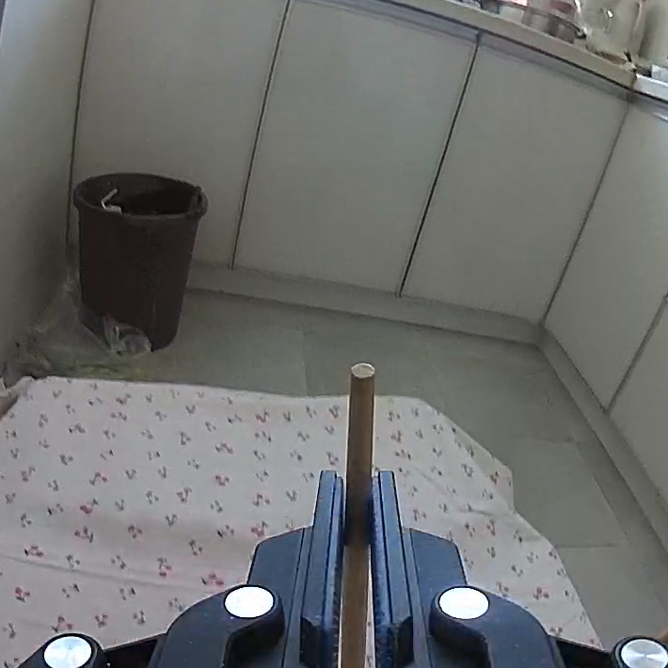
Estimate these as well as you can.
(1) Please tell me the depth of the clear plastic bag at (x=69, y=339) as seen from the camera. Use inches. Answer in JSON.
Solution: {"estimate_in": 38.1}
